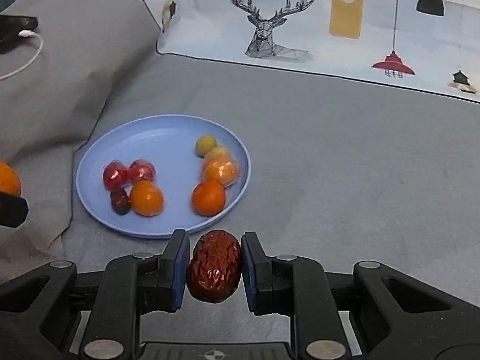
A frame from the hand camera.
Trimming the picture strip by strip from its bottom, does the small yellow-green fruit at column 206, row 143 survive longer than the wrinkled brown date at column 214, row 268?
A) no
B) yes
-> B
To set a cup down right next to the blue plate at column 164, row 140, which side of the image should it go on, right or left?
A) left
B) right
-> A
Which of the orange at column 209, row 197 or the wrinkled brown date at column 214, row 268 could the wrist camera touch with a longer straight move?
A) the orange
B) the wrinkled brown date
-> A
